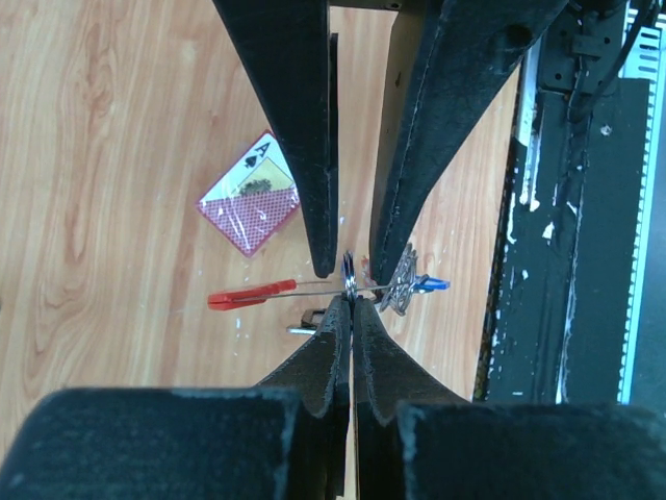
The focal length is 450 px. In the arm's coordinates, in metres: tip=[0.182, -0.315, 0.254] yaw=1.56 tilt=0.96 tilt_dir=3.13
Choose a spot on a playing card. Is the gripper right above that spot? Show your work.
Playing card: pixel (249, 203)
Going straight down, the gripper lands at: (351, 295)
Gap right in the picture ≈ -0.085 m
Gap up in the picture ≈ 0.074 m
Picture right, in the arm's axes = (cos(yaw), sin(yaw)) = (cos(1.56), sin(1.56)) = (0.011, 1.000)
Picture up, in the arm's axes = (-sin(yaw), cos(yaw)) = (-1.000, 0.011)
Move = gap right × picture right + gap up × picture up = -0.085 × (0.011, 1.000) + 0.074 × (-1.000, 0.011) = (-0.075, -0.084) m
Goal = tip + move = (0.182, -0.315) + (-0.075, -0.084) = (0.107, -0.399) m
Distance to move = √((-0.075)² + (-0.084)²) = 0.113 m
Lined up (within 0.02 m)? 0.113 ≥ 0.02, so no
